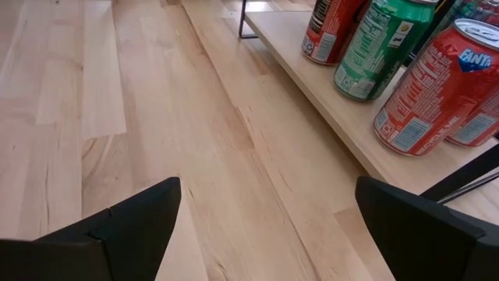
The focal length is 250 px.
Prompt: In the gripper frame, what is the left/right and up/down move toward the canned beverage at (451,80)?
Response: Right 15.3 cm, up 3.1 cm.

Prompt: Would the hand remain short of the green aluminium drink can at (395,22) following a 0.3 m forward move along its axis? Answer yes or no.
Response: No.

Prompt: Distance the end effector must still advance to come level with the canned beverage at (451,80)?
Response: 11.1 cm.

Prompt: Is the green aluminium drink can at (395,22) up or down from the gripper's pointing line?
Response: Up.

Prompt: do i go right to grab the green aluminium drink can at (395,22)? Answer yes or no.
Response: Yes.

